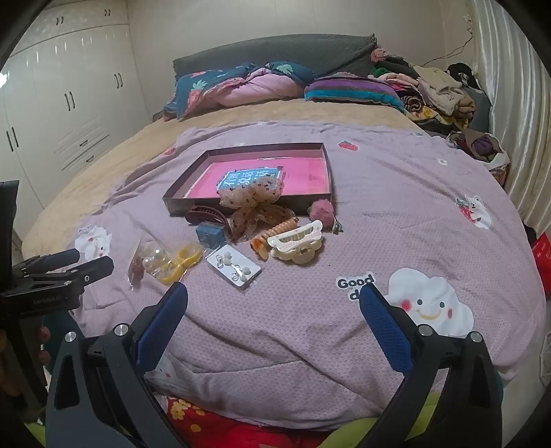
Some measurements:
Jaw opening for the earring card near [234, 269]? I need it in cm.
It measures about 4.1 centimeters.
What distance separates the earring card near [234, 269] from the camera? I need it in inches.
10.8 inches from the camera.
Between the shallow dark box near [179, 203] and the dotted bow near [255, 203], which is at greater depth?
Probably the shallow dark box.
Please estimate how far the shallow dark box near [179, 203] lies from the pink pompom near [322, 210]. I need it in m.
I'd say 0.256 meters.
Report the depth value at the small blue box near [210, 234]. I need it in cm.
Around 29.9 centimeters.
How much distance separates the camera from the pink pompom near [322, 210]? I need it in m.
Looks like 0.304 meters.
